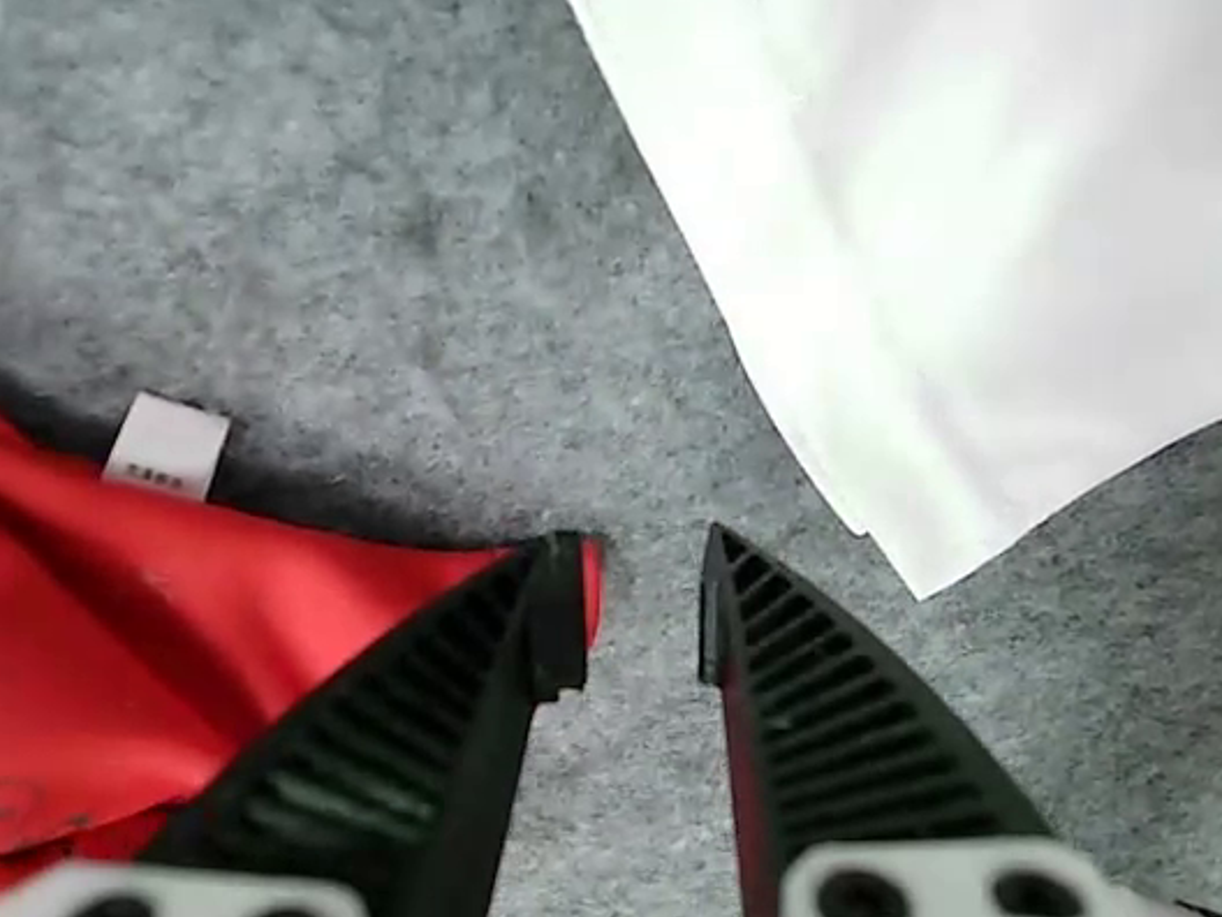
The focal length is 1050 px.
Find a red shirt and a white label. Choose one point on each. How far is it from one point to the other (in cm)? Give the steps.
Red shirt: at (116, 661), depth ≈ 15.6 cm
White label: at (163, 448), depth ≈ 16.4 cm
Difference across the image ≈ 3.1 cm
Depth difference = 16.4 - 15.6 = 0.8 cm
Total distance = √(difference across the image² + depth difference²) = √(3.1² + 0.8²) = 3.2 cm
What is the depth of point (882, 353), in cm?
17.1
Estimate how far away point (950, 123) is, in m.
0.152
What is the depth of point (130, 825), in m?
0.158
